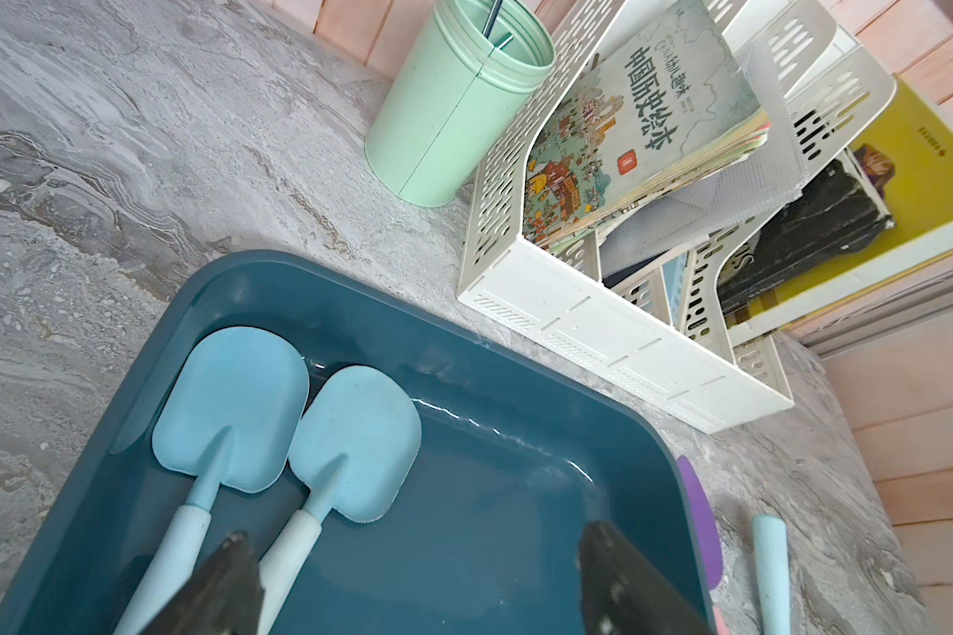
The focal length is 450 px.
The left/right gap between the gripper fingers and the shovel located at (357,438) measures 0.039 meters left.
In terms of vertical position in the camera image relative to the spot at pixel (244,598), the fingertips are further up.
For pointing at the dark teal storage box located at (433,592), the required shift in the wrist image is down.
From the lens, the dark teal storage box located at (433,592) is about 0.270 meters away.
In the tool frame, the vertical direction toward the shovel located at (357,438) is down.
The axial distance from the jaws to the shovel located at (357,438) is 0.148 meters.
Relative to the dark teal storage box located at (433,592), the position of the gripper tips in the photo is higher.
